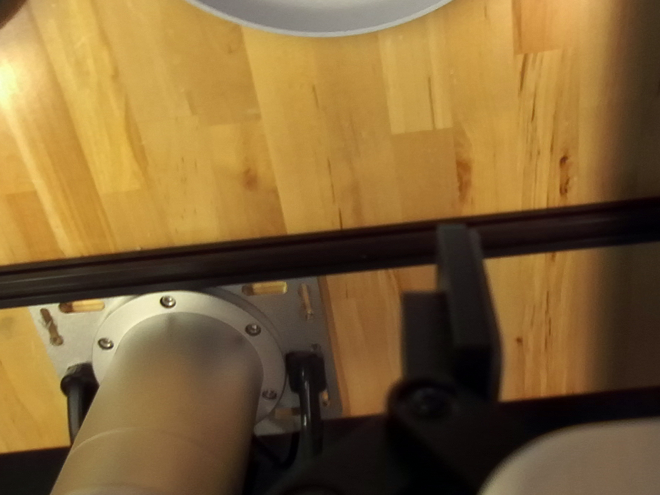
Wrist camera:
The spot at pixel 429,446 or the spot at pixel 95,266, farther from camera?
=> The spot at pixel 95,266
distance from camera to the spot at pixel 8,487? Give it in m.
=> 0.802 m
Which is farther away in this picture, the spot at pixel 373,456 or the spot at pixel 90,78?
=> The spot at pixel 90,78
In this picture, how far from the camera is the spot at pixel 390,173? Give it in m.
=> 0.444 m
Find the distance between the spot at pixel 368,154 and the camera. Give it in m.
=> 0.438 m
